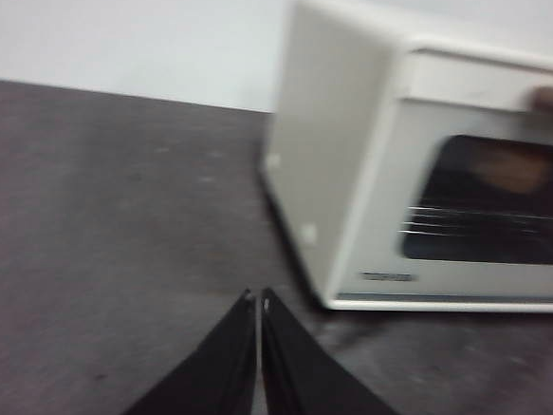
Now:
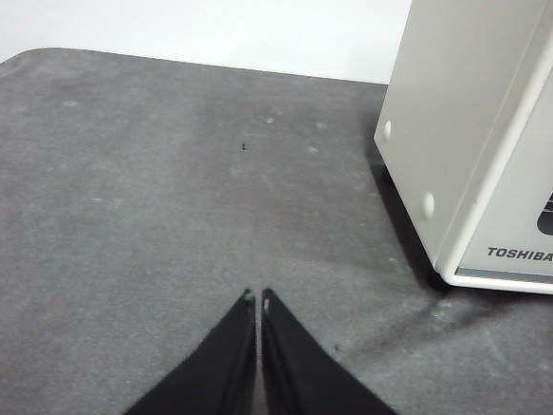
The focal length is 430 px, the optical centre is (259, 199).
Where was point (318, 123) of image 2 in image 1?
[211, 153]
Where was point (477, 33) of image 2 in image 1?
[342, 82]
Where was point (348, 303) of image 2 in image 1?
hidden
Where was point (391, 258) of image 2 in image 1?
[282, 285]
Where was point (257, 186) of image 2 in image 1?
[150, 220]
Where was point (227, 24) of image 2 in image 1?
[115, 51]
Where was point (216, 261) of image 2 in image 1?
[105, 304]
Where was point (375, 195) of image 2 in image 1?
[266, 223]
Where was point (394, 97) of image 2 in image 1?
[278, 131]
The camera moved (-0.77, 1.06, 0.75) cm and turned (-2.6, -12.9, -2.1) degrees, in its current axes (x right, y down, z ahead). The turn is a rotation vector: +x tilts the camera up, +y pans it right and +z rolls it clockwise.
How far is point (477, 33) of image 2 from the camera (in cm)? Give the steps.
Same point in image 1: (342, 82)
Lens distortion: small
With the camera's turn undone = (342, 82) rotated by (2.6, 12.9, 2.1) degrees = (456, 56)
Disparity in y = 56 - 33 = 23 px
Pixels from centre = 56 - 199 = -143 px
Depth = (focal length · move down - pixels from centre · move ahead) / disparity = (430 · 1.06 - (-143) · 0.75) / 23 = (455.8 - (-107.25)) / 23 = 563.05 / 23 = 24.5 cm
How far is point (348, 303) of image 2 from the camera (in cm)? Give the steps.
Same point in image 1: hidden, so can't triangulate
Estimated depth ≈ 28.5 cm
